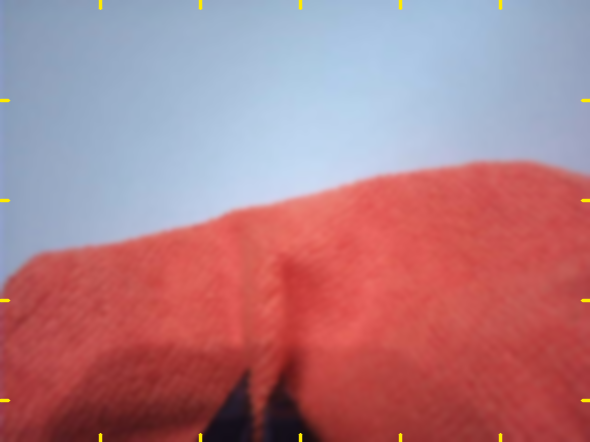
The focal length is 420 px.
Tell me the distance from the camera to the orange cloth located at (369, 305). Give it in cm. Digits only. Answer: 11.1
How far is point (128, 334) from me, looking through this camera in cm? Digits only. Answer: 10.6
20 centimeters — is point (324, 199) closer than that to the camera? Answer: Yes
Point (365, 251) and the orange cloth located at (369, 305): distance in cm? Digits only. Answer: 1.4
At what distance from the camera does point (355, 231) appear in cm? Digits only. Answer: 11.5
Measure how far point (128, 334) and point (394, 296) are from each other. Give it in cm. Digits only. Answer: 6.9
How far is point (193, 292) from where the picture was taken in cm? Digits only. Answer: 11.0
